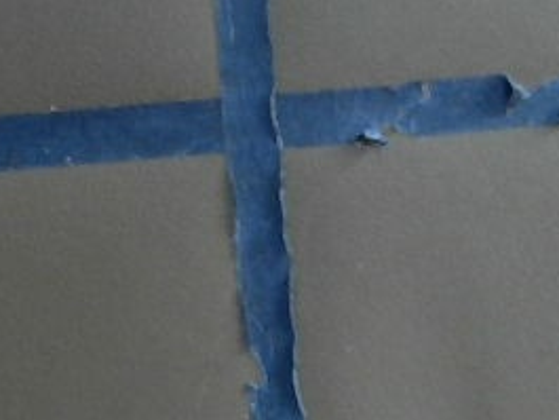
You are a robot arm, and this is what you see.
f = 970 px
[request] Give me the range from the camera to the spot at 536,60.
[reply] 18.3 cm
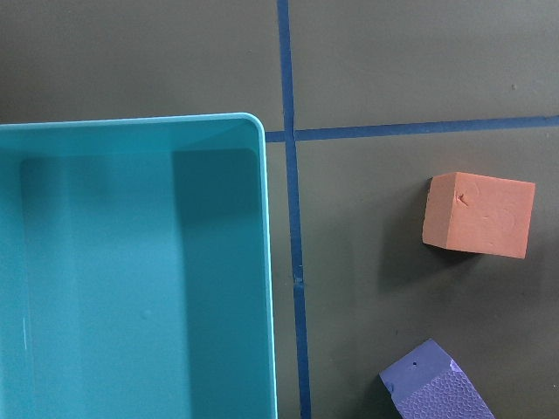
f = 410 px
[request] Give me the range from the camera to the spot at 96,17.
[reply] 36.9 cm
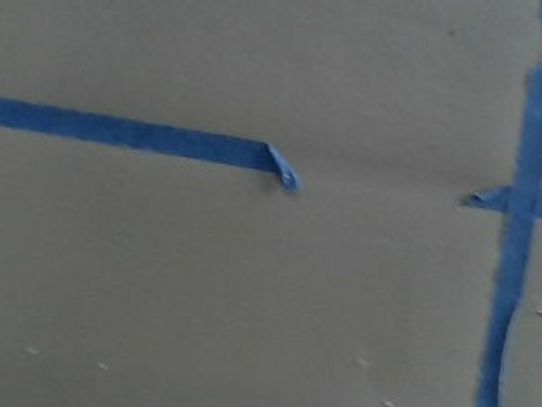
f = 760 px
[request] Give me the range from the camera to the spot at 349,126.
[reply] 26.3 cm
